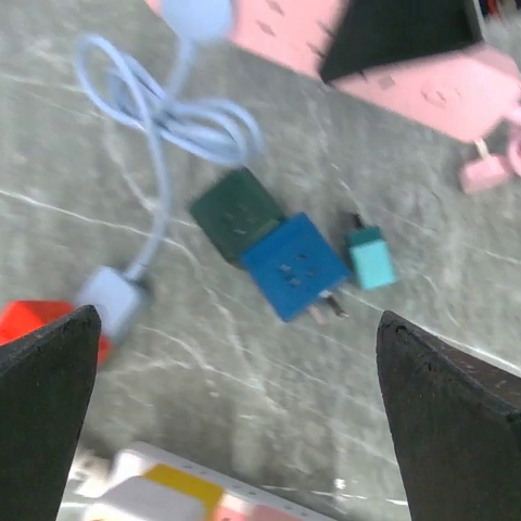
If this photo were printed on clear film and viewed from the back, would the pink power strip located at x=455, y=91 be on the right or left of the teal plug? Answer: left
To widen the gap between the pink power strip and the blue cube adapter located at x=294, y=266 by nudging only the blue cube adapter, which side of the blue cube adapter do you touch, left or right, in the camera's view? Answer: right
